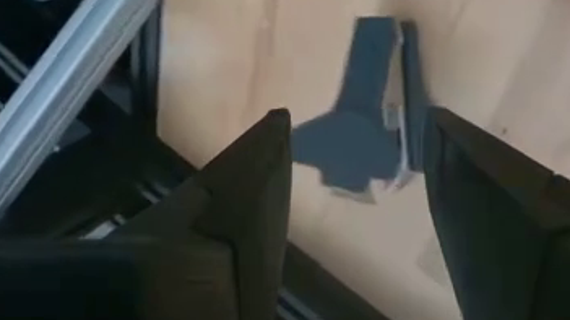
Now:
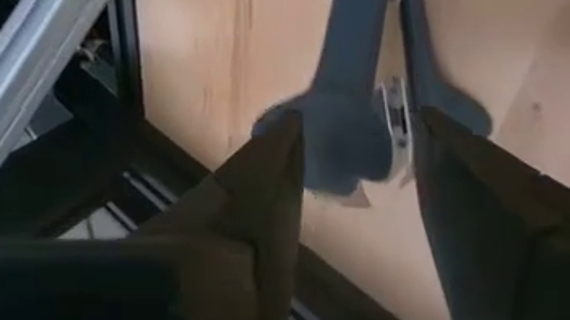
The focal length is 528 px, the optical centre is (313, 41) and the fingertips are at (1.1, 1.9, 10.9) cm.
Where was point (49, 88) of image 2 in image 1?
[83, 104]
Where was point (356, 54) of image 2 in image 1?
[374, 84]
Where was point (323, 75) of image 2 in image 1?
[345, 99]
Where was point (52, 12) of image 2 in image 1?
[94, 38]
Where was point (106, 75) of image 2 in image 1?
[121, 95]
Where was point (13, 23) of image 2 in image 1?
[56, 46]
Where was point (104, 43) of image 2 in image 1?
[123, 66]
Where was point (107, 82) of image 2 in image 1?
[122, 101]
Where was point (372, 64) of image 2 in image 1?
[382, 91]
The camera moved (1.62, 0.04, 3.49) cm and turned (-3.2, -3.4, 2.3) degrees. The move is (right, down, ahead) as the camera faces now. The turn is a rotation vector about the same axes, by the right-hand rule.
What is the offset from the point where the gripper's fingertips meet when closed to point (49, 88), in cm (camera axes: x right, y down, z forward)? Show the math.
In image 1: (83, 104)
Lens distortion: small
Without the rotation = (83, 104) rotated by (3.2, 3.4, -2.3) degrees = (123, 81)
Shift in x = 123 - 49 = 74 px
Pixels from centre = 123 - 313 = -190 px
Depth = (focal length * move right - pixels from centre * move ahead) / shift = (528 * 1.62 - (-190) * 3.49) / 74 = (855.36 - (-663.1)) / 74 = 1518.46 / 74 = 20.5 cm
Right of the camera = (x - centre x) * depth / focal length = (49 - 313) * 20.5 / 528 = -10.2 cm
Down from the camera = (y - centre y) * depth / focal length = (88 - 41) * 20.5 / 528 = 1.8 cm
Offset = (right, down, depth) - fingertips = (-10.2, 1.8, 20.5) - (1.1, 1.9, 10.9) = (-11.3, -0.1, 9.6) cm
Between the fingers? no
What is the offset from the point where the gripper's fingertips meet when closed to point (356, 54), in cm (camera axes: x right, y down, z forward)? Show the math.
In image 1: (374, 84)
Lens distortion: small
Without the rotation = (374, 84) rotated by (3.2, 3.4, -2.3) degrees = (407, 52)
Shift in x = 407 - 356 = 51 px
Pixels from centre = 407 - 313 = 94 px
Depth = (focal length * move right - pixels from centre * move ahead) / shift = (528 * 1.62 - 94 * 3.49) / 51 = (855.36 - 328.06) / 51 = 527.3 / 51 = 10.3 cm
Right of the camera = (x - centre x) * depth / focal length = (356 - 313) * 10.3 / 528 = 0.8 cm
Down from the camera = (y - centre y) * depth / focal length = (54 - 41) * 10.3 / 528 = 0.3 cm
Offset = (right, down, depth) - fingertips = (0.8, 0.3, 10.3) - (1.1, 1.9, 10.9) = (-0.3, -1.6, -0.6) cm
Between the fingers? maybe
